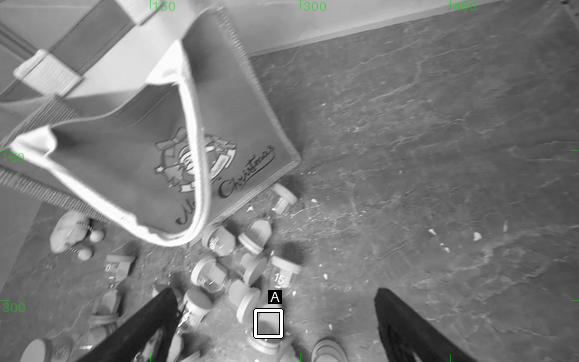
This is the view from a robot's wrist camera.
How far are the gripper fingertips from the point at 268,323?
21.6 cm
